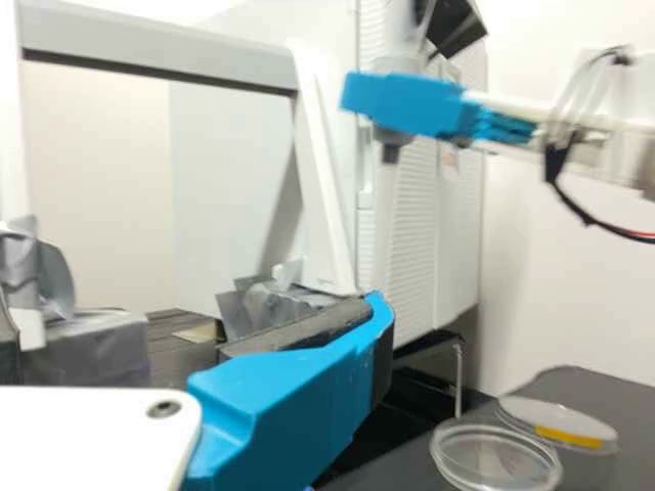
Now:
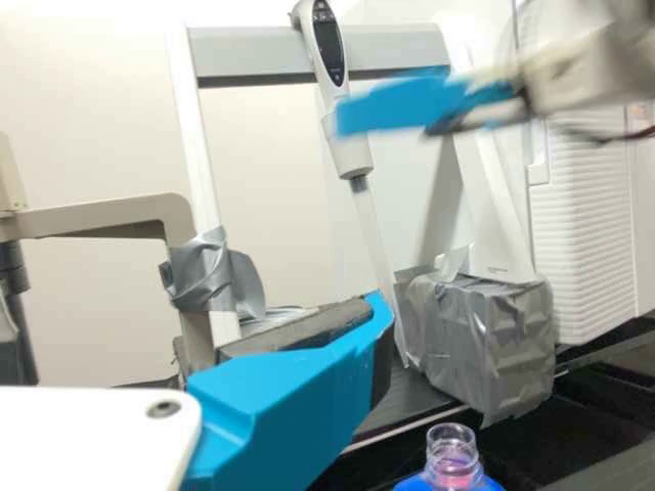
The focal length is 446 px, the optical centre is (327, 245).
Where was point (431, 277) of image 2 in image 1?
[267, 286]
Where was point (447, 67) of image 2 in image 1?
[296, 91]
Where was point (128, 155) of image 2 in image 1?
out of view
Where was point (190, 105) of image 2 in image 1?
[8, 76]
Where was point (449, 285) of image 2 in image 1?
[282, 295]
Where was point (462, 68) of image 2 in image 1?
[309, 94]
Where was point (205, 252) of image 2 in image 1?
[7, 241]
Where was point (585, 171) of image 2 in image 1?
[403, 202]
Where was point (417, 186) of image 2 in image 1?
[262, 198]
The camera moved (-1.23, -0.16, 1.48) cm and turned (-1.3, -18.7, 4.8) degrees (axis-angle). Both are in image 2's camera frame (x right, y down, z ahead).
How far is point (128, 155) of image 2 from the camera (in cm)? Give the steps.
Same point in image 1: out of view, so can't triangulate
Estimated depth: about 98.5 cm
